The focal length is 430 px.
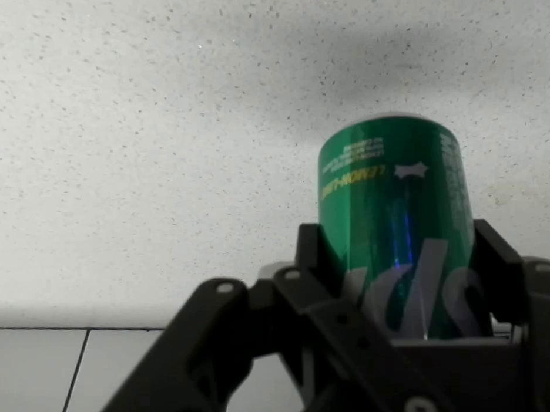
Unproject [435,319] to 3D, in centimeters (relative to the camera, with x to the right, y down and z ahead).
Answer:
(4.6, 3.2, 11.9)

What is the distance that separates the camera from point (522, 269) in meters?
0.117

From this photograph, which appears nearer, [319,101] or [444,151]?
[444,151]

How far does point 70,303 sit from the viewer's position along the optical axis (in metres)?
0.587

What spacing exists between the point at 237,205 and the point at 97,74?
167 millimetres

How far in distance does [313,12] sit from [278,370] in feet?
1.659

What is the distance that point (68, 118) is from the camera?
33.7cm

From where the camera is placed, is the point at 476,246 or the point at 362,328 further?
the point at 476,246

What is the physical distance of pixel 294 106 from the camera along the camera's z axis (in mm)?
320

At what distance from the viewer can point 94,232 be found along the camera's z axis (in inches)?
18.03

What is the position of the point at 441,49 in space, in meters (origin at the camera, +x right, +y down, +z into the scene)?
(0.112, -0.106, 0.278)

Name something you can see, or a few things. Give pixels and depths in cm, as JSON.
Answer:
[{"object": "green can", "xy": [391, 185], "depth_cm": 13.8}]

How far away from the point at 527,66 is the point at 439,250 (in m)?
0.231

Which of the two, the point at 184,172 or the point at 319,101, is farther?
the point at 184,172

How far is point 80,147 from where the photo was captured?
36.1 centimetres

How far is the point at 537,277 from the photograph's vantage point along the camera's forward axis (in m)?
0.110

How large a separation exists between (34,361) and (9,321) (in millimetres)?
65

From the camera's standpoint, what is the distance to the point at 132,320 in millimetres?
627
